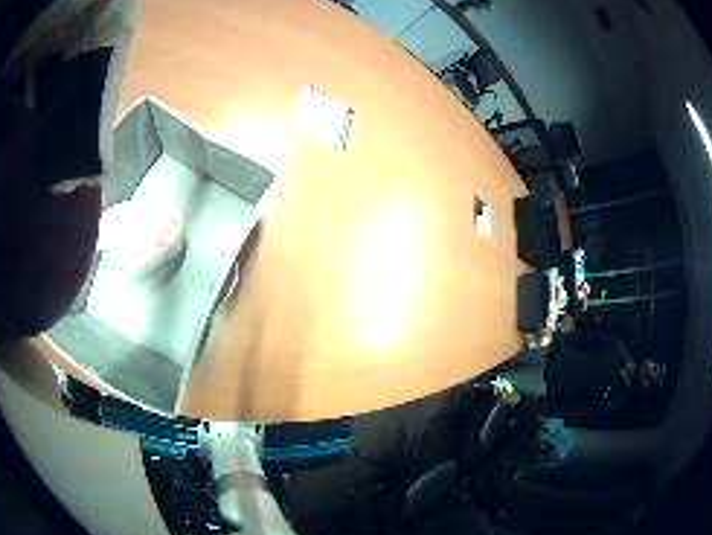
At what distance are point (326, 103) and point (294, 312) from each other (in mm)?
525

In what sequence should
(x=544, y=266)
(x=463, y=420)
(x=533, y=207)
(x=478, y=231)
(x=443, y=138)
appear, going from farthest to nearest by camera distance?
(x=463, y=420), (x=544, y=266), (x=533, y=207), (x=478, y=231), (x=443, y=138)

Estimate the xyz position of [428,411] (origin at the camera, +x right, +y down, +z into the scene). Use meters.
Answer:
(0.640, 1.305, 1.705)

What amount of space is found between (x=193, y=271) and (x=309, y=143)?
36.4 centimetres

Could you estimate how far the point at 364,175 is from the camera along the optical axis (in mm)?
524

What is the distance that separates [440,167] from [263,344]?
780 mm

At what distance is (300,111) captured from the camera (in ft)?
1.418

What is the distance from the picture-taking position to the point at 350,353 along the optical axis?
48.4cm

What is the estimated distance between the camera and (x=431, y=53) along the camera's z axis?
1.722 meters

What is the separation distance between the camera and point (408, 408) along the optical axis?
157.3cm

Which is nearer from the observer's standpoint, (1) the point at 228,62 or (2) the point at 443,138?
(1) the point at 228,62

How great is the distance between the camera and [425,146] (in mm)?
675

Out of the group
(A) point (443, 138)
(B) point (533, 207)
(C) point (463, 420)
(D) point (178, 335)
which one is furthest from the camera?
(C) point (463, 420)

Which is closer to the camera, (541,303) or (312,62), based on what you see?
(312,62)

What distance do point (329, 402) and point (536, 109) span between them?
4.021 meters

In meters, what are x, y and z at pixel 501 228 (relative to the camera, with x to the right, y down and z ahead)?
(0.763, -0.188, 0.988)

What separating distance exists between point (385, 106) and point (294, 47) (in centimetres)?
34.0

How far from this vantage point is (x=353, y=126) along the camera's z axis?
1.678 ft

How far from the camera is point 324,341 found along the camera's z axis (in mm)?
451

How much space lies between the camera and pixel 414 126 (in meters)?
0.650

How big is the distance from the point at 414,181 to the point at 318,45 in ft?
1.805

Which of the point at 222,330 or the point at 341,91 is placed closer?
the point at 222,330

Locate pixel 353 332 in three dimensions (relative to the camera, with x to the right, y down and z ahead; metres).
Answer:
(-0.007, 0.150, 0.490)
